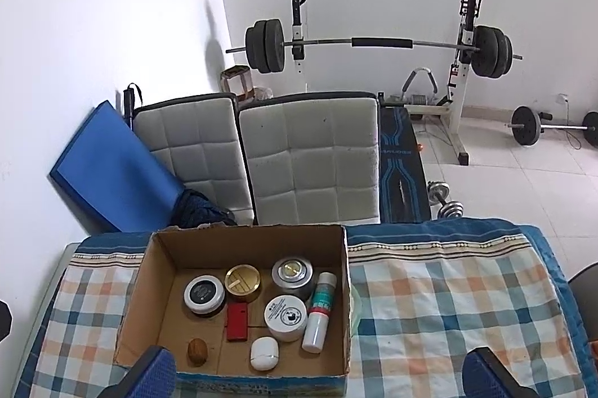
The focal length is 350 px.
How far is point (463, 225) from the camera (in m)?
0.658
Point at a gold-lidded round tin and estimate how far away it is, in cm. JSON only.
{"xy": [243, 280], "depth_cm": 58.1}
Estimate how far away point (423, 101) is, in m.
2.142
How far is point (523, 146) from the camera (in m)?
2.069
